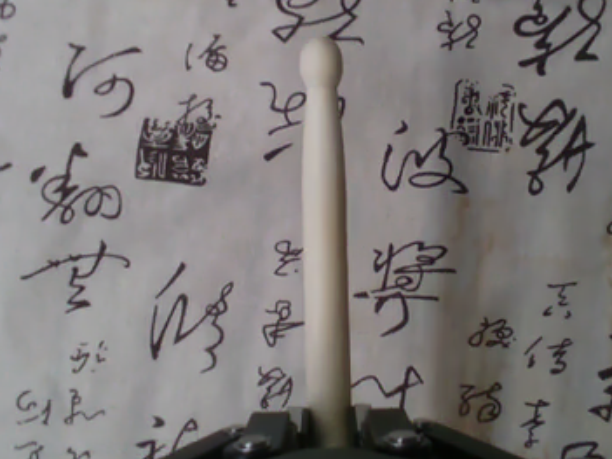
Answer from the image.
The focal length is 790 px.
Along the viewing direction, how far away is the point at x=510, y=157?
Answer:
Its depth is about 34.8cm.
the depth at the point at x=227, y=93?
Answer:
Estimated at 35.0cm.
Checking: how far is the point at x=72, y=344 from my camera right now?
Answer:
Its depth is about 35.9cm.
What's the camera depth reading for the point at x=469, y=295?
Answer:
Maybe 35.2cm.
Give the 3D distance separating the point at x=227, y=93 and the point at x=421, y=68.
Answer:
The distance is about 8.7cm.
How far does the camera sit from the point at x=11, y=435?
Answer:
Estimated at 36.1cm.
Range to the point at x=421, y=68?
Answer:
34.7cm or so.
